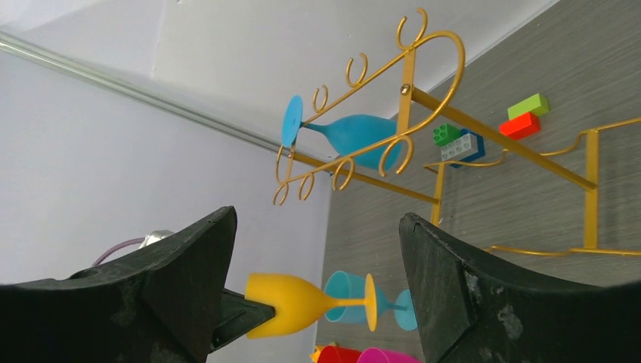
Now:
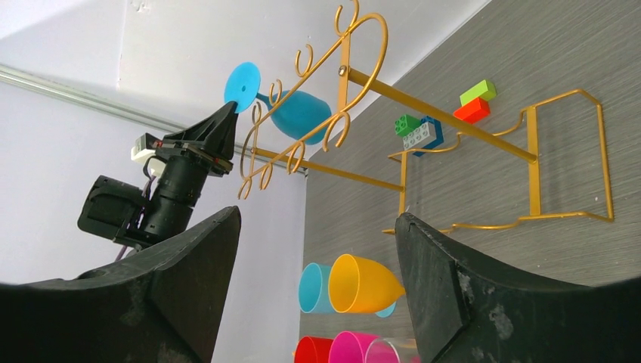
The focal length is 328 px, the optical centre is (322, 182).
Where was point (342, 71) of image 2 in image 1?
[405, 90]
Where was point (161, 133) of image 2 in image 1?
[191, 124]
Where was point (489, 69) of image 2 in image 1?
[543, 81]
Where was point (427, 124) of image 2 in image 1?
[469, 135]
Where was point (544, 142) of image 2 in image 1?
[603, 167]
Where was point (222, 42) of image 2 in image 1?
[259, 37]
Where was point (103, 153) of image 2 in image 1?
[134, 142]
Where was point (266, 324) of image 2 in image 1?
hidden
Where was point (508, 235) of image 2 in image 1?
[553, 263]
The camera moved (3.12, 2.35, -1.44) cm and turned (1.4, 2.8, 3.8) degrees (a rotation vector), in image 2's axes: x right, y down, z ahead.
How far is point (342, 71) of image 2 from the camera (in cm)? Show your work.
In image 1: (405, 90)
Lens distortion: small
Corrected for the turn = (405, 90) rotated by (-1.4, -2.8, -3.8) degrees = (382, 95)
Disparity in x = 382 − 342 = 40 px
Pixels from centre = 382 − 322 = 60 px
Depth = (focal length × move right − pixels from centre × move ahead) / disparity = (328 × 3.12 − 60 × (-1.44)) / 40 = (1023.36 − (-86.4)) / 40 = 1109.76 / 40 = 27.7 cm
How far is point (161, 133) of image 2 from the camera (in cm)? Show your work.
In image 1: (191, 124)
Lens distortion: small
Corrected for the turn = (191, 124) rotated by (-1.4, -2.8, -3.8) degrees = (169, 141)
Disparity in x = 169 − 161 = 8 px, too small to triangulate
Depth ≈ 95.5 cm
